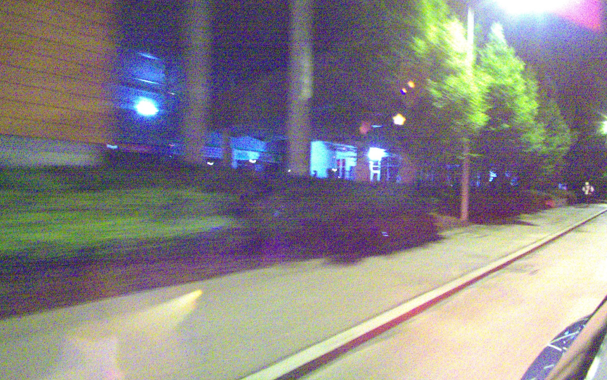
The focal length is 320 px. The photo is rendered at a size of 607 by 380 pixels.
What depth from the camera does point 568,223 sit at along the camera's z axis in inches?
501

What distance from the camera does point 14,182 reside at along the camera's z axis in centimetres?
507

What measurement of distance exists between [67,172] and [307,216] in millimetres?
4864

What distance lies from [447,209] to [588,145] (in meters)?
33.6

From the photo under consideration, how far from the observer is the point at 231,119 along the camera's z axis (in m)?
24.9

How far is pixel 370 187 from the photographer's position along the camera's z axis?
10905mm

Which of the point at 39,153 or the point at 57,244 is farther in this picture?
the point at 39,153

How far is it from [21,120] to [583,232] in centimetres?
1587

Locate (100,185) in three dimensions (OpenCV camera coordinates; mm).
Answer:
(-3775, -88, 5923)

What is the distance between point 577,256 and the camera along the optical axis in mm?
7299

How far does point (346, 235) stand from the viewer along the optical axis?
291 inches

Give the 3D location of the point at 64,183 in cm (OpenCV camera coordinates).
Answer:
(-425, -11, 567)

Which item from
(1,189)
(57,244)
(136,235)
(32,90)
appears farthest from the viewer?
(32,90)

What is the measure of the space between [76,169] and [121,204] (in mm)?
1677

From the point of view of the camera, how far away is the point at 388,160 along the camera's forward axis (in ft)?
32.6

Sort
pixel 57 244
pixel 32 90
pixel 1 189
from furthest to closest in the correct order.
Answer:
pixel 32 90, pixel 1 189, pixel 57 244

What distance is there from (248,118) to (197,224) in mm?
19015

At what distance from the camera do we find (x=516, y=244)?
26.6 feet

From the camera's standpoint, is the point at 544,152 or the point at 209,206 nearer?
the point at 209,206

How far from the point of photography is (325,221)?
7466 mm

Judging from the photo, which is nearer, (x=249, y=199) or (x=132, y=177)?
(x=132, y=177)

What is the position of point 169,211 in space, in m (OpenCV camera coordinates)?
(-2.32, 0.35, 5.56)

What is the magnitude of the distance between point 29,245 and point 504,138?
1489 cm
